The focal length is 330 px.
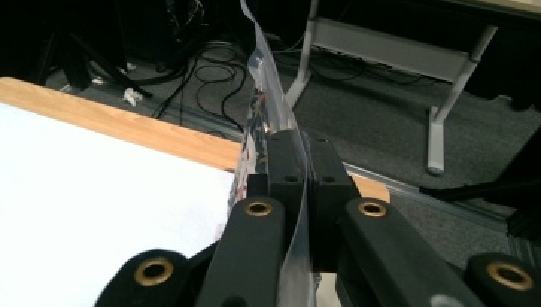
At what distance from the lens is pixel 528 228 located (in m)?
1.151

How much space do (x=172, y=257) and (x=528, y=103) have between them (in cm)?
220.7

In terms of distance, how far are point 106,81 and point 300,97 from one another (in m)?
0.991

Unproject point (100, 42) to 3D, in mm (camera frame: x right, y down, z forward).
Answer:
(-799, -523, 1497)

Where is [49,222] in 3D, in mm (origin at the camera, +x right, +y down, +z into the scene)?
(-287, 90, 419)

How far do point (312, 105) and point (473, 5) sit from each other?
873mm

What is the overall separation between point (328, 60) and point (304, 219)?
78.01 inches

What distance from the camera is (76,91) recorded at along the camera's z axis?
155.8 centimetres

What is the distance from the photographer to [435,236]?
1183mm

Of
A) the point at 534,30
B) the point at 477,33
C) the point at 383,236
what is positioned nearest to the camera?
the point at 383,236

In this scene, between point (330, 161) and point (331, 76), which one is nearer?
point (330, 161)

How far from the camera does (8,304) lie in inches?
13.85

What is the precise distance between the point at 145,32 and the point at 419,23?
4.269 ft

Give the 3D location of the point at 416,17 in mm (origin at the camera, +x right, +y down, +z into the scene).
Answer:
(648, -606, 1421)

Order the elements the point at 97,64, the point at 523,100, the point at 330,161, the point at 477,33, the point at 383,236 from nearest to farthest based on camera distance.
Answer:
the point at 383,236 < the point at 330,161 < the point at 477,33 < the point at 97,64 < the point at 523,100

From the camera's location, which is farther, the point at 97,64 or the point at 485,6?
the point at 97,64

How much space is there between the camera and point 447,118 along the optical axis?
1.666m

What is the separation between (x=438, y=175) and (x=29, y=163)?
4.647 feet

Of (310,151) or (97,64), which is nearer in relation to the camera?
(310,151)

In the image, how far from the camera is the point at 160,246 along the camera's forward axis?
16.16 inches

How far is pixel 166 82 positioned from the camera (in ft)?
5.437

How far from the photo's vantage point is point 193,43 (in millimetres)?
1781

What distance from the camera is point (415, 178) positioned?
4.493 feet
